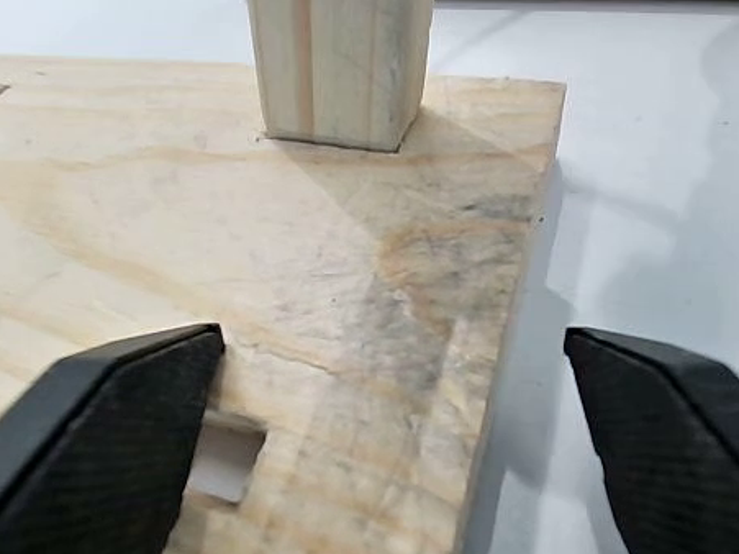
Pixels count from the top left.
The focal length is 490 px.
<question>What's the distance to the leg at (x=340, y=9) from the camera position? Tell me briefly.</question>
<answer>The leg at (x=340, y=9) sits 12.1 cm from the camera.</answer>
<question>What depth would a depth sensor at the camera report for the point at (x=631, y=169)? Answer in a sentence.</question>
<answer>Along the camera's viewing axis, the point at (x=631, y=169) is 15.1 cm out.</answer>
<question>Is the point at (x=246, y=272) nearer the camera than the point at (x=600, y=341), or is it the reverse? Answer in a sentence.</question>
<answer>Looking at the point at (x=246, y=272) and the point at (x=600, y=341), what sits nearer the lens is the point at (x=600, y=341).</answer>
<question>Are the camera and the point at (x=151, y=108) less than 6.5 cm apart? (Y/N)</question>
<answer>N.</answer>
<question>For this image, determine the depth of the point at (x=690, y=189). Answer in a sentence.</question>
<answer>The distance from the camera to the point at (x=690, y=189) is 14.3 cm.</answer>
